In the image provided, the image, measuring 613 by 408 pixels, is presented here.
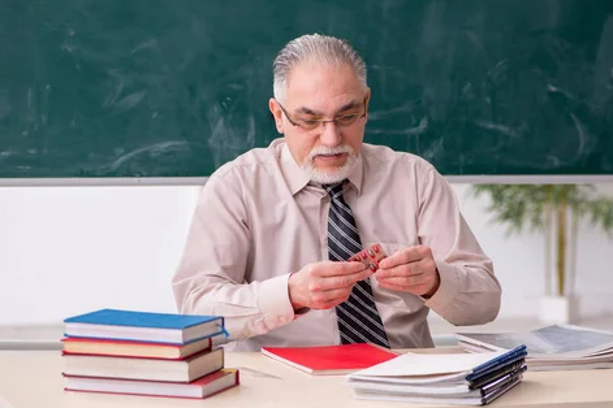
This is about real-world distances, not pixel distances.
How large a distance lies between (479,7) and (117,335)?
290 centimetres

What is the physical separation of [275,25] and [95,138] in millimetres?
826

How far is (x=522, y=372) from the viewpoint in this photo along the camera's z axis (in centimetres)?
191

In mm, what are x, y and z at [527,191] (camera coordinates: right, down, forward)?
(1056, -59, 5043)

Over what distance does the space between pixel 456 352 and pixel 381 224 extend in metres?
0.49

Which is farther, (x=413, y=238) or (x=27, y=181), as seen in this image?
(x=27, y=181)

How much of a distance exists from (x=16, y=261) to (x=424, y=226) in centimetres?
261

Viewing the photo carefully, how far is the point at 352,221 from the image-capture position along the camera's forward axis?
2546 mm

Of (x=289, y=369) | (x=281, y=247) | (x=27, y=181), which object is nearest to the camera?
(x=289, y=369)

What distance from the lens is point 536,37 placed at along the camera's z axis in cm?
433

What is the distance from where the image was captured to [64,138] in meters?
4.02

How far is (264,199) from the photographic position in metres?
2.59

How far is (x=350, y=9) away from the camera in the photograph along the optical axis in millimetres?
4193

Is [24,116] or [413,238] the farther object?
[24,116]

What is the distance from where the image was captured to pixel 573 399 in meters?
1.78

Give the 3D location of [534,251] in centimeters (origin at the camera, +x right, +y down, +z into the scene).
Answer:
(111, 23, 514)

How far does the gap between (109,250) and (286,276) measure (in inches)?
106

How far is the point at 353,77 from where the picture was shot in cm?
250

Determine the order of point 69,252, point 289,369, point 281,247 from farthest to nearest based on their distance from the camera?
point 69,252 → point 281,247 → point 289,369

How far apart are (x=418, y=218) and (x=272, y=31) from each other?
5.60 ft

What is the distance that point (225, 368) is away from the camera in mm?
2012

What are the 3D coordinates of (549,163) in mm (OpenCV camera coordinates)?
(1003, -169, 4356)

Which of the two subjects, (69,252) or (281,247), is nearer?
(281,247)
